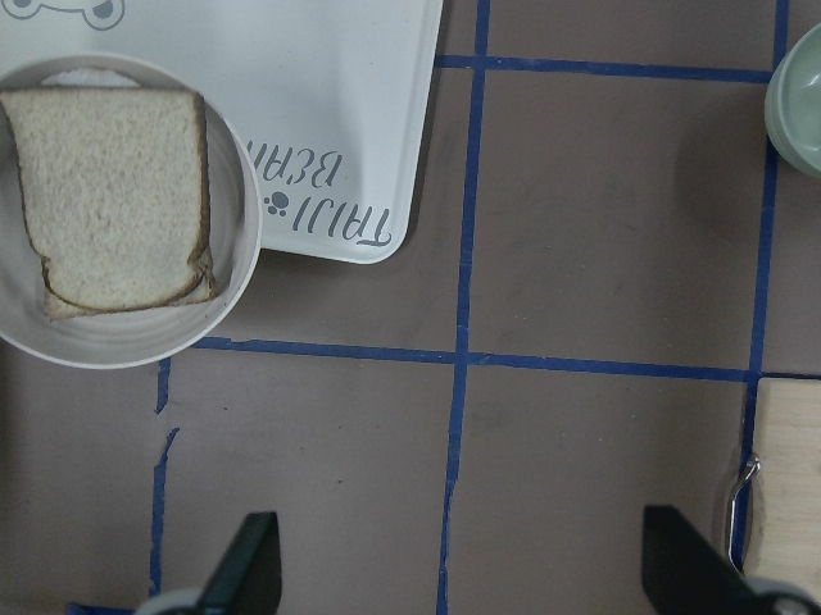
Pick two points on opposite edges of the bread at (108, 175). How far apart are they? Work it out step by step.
Physical size ≈ 13.9 cm
Opposite edges: (100, 88), (121, 310)
Apparent size = sqrt((121 - 100)^2 + (310 - 88)^2) = 223 px
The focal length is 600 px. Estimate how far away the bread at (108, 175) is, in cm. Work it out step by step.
Depth = focal length * physical size / apparent size = 600 * 13.9 / 223 = 37.4 cm
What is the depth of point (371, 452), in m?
0.494
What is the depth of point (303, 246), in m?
0.485
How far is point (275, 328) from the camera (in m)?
0.490
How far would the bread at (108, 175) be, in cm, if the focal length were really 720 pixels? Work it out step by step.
Depth = focal length * physical size / apparent size = 720 * 13.9 / 223 = 44.9 cm
